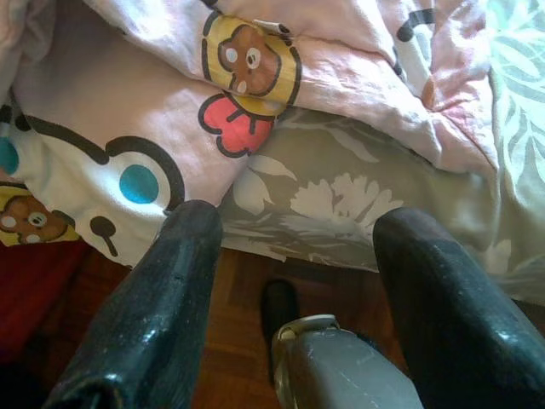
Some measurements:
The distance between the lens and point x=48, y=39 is 193 millimetres.
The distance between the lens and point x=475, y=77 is 247 millimetres.
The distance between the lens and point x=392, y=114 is 221 millimetres.
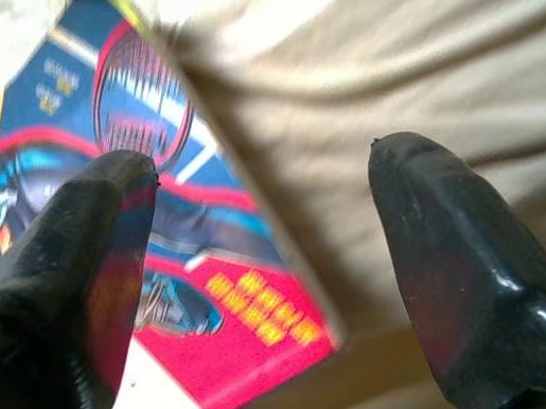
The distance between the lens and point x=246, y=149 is 141 millimetres.
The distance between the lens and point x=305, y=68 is 133 millimetres.
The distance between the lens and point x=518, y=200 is 115 millimetres.
